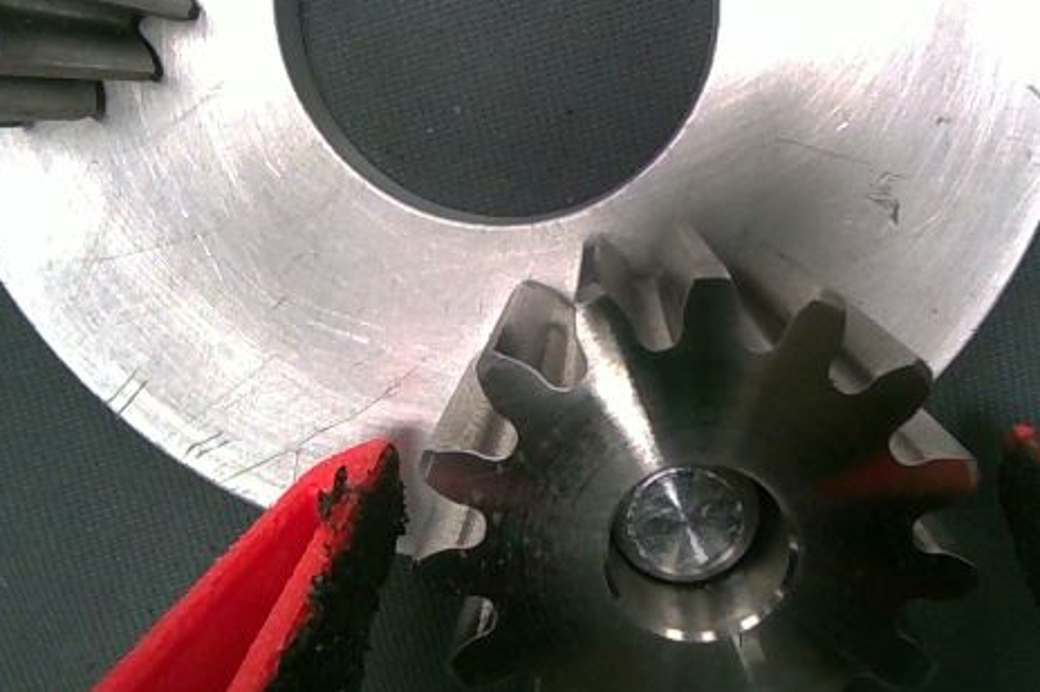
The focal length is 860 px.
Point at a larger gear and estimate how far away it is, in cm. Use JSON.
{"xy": [691, 543], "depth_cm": 8.2}
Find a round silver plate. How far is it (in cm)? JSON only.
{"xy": [256, 303], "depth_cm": 10.3}
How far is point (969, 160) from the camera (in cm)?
10.4
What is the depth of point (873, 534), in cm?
7.9
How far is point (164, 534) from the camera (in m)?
0.112
